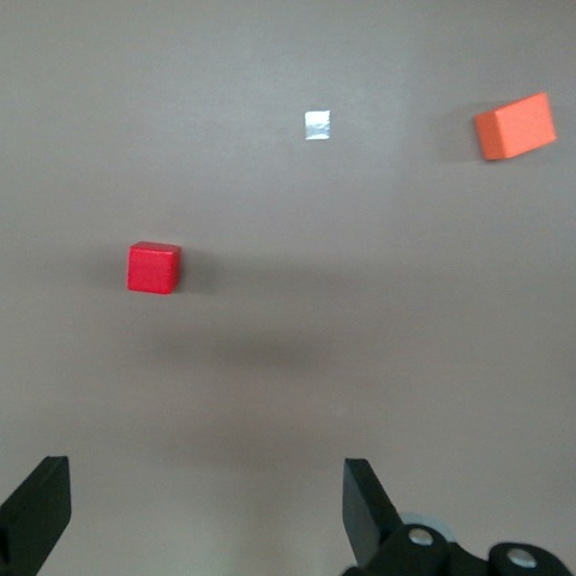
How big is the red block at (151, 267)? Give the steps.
True size ~ 5.6 cm
Opposite edges: (127, 266), (179, 270)
Size in pixels = sqrt((179 - 127)**2 + (270 - 266)**2) = 52 px
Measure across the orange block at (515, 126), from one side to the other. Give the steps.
True size ~ 4.9 cm
Opposite edges: (507, 103), (524, 151)
Size in pixels = sqrt((524 - 507)**2 + (151 - 103)**2) = 51 px
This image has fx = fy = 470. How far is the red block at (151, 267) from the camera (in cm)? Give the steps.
Distance = focal length * true size / size in pixels = 470 * 5.6 / 52 = 50.6 cm
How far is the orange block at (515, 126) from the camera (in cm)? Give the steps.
Distance = focal length * true size / size in pixels = 470 * 4.9 / 51 = 45.2 cm
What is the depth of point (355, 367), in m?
0.572
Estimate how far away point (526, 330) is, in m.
0.552
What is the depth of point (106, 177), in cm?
52.6
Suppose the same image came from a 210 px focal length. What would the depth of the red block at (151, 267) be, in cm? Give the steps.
Distance = focal length * true size / size in pixels = 210 * 5.6 / 52 = 22.6 cm
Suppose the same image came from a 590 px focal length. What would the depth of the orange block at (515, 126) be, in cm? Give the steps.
Distance = focal length * true size / size in pixels = 590 * 4.9 / 51 = 56.7 cm
